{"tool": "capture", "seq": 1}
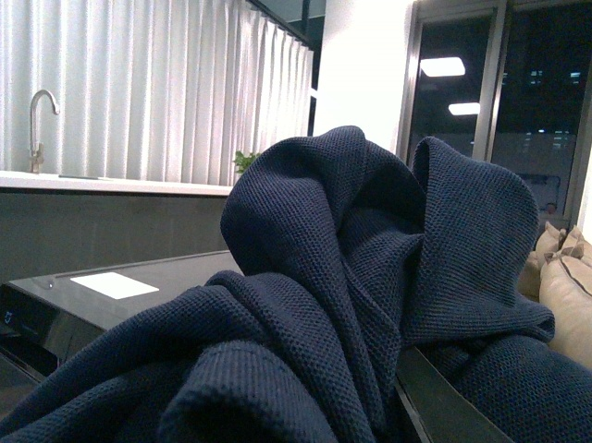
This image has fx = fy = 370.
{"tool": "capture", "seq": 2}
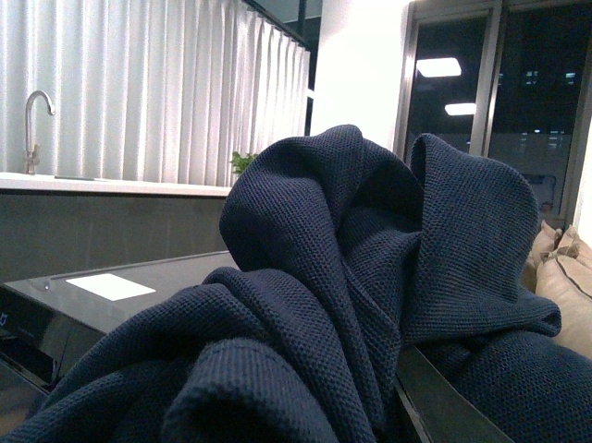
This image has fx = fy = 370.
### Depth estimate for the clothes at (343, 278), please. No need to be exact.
Roughly 7 cm.

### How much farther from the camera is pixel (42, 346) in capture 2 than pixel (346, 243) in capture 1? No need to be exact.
36 cm.

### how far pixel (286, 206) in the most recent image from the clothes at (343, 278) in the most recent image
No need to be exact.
Roughly 2 cm.

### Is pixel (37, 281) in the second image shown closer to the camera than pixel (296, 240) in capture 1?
No.

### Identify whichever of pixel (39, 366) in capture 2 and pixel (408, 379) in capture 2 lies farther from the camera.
Pixel (39, 366) in capture 2.

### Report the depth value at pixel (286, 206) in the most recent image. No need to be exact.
Roughly 8 cm.

